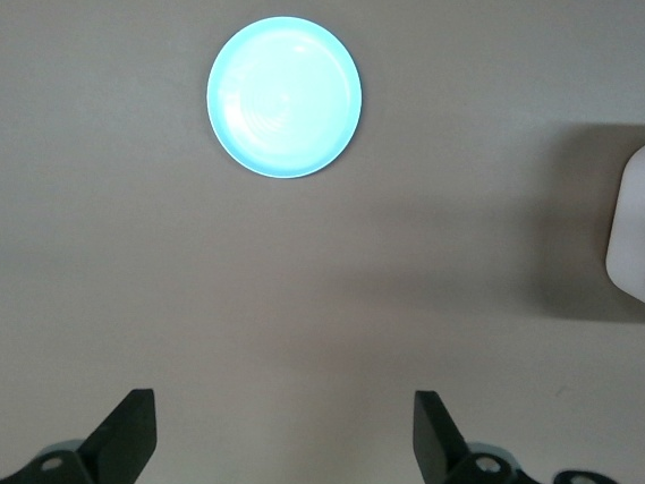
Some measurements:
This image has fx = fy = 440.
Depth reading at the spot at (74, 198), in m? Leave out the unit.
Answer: 0.57
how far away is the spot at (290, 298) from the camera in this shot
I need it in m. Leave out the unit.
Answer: 0.60
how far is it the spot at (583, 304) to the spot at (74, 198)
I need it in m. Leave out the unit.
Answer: 0.70
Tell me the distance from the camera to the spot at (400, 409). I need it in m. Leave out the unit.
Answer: 0.63
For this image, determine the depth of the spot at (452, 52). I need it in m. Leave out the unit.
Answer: 0.54
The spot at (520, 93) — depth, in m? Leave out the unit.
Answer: 0.55
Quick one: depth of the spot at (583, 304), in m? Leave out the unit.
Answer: 0.60
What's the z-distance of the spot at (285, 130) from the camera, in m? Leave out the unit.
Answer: 0.55
